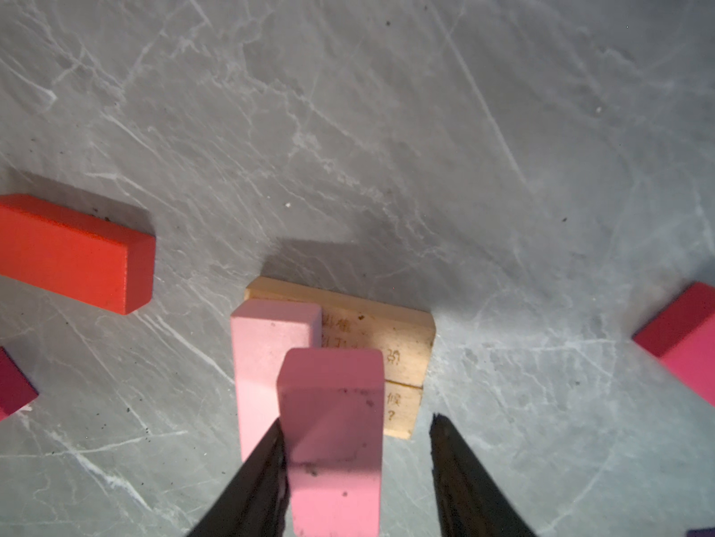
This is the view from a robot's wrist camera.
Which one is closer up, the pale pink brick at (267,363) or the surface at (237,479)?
Going with the surface at (237,479).
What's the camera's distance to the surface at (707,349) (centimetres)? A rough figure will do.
10 centimetres from the camera.
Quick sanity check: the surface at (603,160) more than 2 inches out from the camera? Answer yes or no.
yes
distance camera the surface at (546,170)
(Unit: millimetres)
Roughly 107 millimetres.
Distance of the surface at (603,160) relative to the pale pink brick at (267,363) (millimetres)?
~136 millimetres
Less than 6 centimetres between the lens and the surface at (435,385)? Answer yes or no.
no
